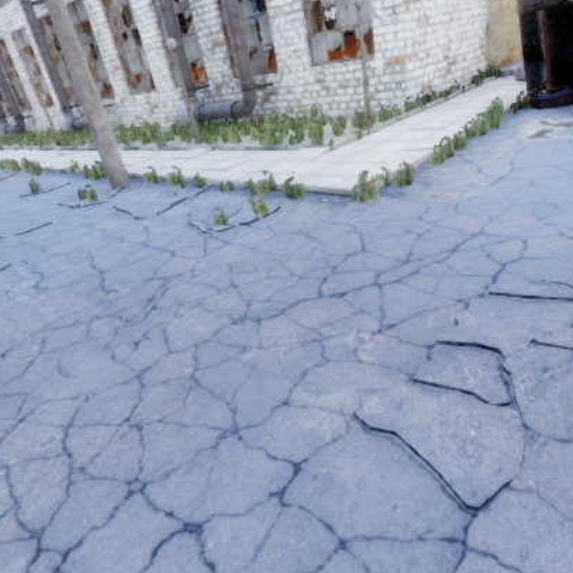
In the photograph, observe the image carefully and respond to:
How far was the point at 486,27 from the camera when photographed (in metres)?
17.8

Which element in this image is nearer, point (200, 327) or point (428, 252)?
point (200, 327)

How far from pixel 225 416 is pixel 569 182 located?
248 inches

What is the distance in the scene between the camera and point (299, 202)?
834 cm

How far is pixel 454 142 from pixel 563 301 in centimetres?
630

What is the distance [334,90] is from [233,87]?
220 inches

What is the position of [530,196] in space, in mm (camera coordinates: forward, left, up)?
(6541, -3602, 1327)

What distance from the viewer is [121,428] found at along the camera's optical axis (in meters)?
3.77

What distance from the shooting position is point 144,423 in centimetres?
378

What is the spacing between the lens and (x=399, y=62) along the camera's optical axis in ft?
47.0

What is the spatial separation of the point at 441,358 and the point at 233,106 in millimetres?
17366

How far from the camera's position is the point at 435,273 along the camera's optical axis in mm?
5055

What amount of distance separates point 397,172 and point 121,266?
16.2 ft

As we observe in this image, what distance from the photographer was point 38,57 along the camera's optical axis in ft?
102

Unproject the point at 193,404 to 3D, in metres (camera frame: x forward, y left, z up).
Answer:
(3.87, 0.79, -1.01)

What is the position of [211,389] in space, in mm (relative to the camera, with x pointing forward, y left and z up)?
(4003, 653, -908)

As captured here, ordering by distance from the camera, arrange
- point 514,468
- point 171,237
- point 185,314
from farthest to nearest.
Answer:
point 171,237 → point 185,314 → point 514,468

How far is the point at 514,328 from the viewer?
386 centimetres

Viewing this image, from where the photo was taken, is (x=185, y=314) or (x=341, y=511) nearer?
(x=341, y=511)

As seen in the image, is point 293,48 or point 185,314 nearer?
point 185,314

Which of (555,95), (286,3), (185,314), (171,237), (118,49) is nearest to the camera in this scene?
(185,314)

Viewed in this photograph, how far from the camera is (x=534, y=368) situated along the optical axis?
3.36m

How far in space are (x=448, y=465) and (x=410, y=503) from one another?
354 mm
